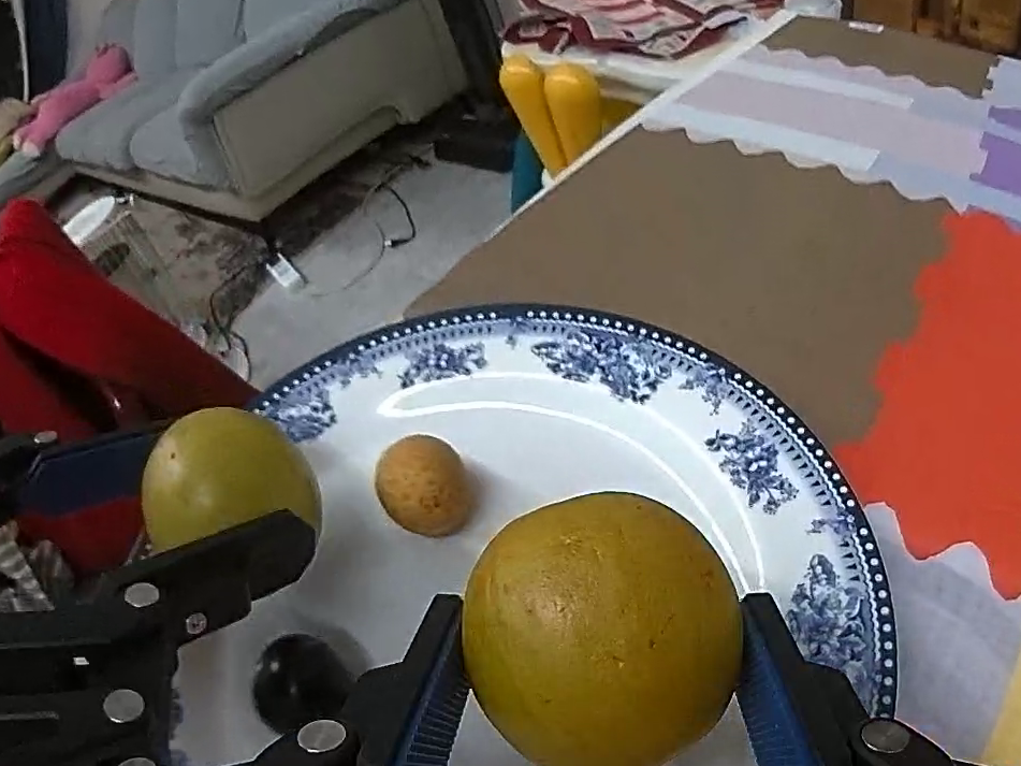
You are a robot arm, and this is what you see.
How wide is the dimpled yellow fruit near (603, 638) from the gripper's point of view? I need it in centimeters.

5 cm.

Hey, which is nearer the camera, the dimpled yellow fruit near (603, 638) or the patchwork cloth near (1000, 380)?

The dimpled yellow fruit.

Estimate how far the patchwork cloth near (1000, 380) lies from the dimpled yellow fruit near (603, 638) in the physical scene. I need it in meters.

0.17 m.

